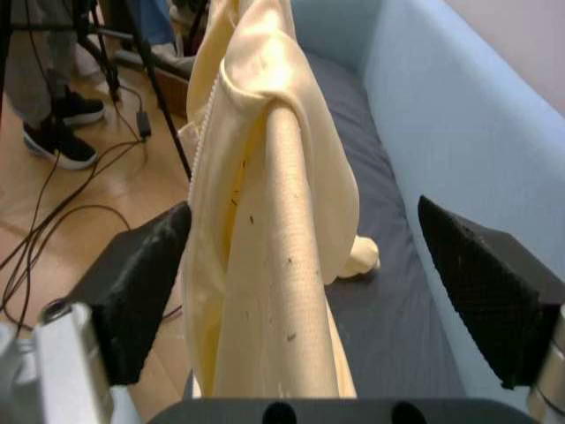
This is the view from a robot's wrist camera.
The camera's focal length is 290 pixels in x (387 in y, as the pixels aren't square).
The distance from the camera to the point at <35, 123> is 110.6 cm.
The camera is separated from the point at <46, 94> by 108.2 cm.
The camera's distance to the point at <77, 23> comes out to 101.2 cm.
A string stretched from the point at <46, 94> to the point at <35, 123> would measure 10.1 cm.
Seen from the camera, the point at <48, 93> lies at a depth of 108.7 cm.
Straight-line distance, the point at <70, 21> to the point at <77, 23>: 2.2 cm.
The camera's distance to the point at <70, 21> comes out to 100.8 cm.
